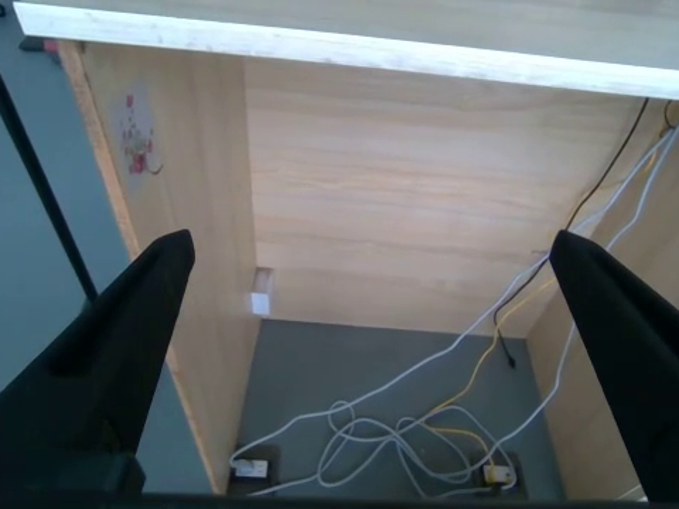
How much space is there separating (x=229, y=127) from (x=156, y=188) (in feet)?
1.067

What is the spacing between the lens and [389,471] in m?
1.077

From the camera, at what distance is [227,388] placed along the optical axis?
3.060 feet

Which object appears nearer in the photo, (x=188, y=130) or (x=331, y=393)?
(x=188, y=130)

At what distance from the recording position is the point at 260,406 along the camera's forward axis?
1155mm

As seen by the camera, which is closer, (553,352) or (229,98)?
(229,98)

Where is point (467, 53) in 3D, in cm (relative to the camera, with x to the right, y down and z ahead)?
(6.6, -10.3, 25.1)

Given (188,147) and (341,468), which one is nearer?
(188,147)

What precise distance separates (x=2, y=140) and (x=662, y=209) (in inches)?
73.62

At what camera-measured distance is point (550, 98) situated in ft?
2.783

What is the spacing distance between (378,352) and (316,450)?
30.1 centimetres

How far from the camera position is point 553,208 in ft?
3.332

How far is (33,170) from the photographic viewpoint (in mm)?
874

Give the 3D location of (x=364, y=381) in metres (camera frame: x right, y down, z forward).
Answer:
(0.064, 0.326, 1.217)

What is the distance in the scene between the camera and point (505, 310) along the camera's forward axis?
1249mm

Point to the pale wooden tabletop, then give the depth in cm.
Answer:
(314,27), 25.5 cm

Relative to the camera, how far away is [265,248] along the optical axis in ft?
3.673

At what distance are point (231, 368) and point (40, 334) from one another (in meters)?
0.605
